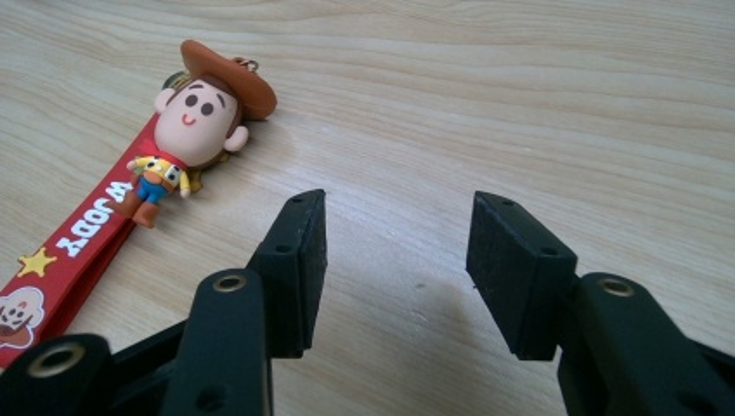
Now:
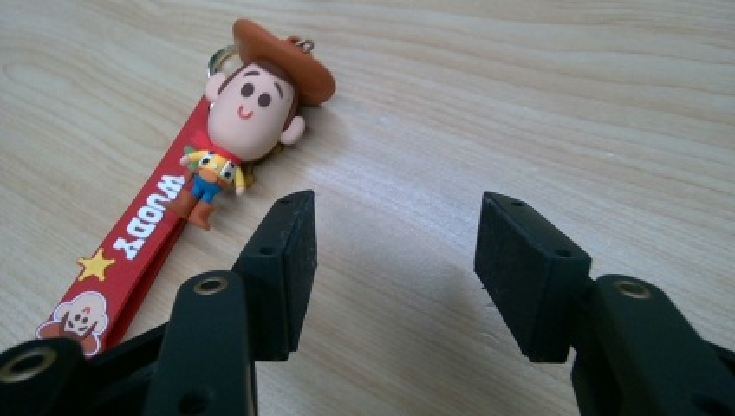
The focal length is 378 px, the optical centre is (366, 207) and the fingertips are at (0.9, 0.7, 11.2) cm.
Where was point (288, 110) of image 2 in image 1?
[231, 120]
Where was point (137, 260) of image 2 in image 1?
[79, 258]
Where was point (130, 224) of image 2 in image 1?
[76, 225]
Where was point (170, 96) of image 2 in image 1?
[129, 117]
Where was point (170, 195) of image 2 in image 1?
[117, 198]
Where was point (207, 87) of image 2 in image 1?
[156, 101]
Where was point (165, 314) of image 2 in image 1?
[108, 312]
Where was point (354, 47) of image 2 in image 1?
[299, 70]
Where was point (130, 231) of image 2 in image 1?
[75, 231]
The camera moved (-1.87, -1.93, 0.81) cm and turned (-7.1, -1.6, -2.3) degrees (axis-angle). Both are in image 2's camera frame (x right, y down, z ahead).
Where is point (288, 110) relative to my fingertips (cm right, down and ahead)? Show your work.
Match in image 1: (231, 120)
Lens distortion: small
Without the rotation = (231, 120) rotated by (7.1, 1.6, 2.3) degrees = (243, 65)
Parallax in x = 243 - 288 = -45 px
Pixels from centre = 243 - 366 = -123 px
Depth = (focal length * move right - pixels from centre * move ahead) / parallax = (378 * (-1.87) - (-123) * 0.81) / (-45) = (-706.86 - (-99.63)) / (-45) = -607.23 / (-45) = 13.5 cm
Right of the camera = (x - centre x) * depth / focal length = (288 - 366) * 13.5 / 378 = -2.8 cm
Down from the camera = (y - centre y) * depth / focal length = (110 - 207) * 13.5 / 378 = -3.5 cm
From the fingertips = (right, down, depth) - fingertips = (-2.8, -3.5, 13.5) - (0.9, 0.7, 11.2) = (-3.7, -4.2, 2.3) cm
Between the fingers? no
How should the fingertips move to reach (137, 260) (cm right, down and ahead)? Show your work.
Match in image 1: (79, 258)
Lens distortion: small
Without the rotation = (79, 258) rotated by (7.1, 1.6, 2.3) degrees = (96, 199)
Parallax in y = 199 - 260 = -61 px
Pixels from centre = 199 - 207 = -8 px
Depth = (focal length * move down - pixels from centre * move ahead) / parallax = (378 * (-1.93) - (-8) * 0.81) / (-61) = (-729.54 - (-6.48)) / (-61) = -723.06 / (-61) = 11.9 cm
Right of the camera = (x - centre x) * depth / focal length = (137 - 366) * 11.9 / 378 = -7.2 cm
Down from the camera = (y - centre y) * depth / focal length = (260 - 207) * 11.9 / 378 = 1.7 cm
From the fingertips = (right, down, depth) - fingertips = (-7.2, 1.7, 11.9) - (0.9, 0.7, 11.2) = (-8.1, 1.0, 0.7) cm
Between the fingers? no
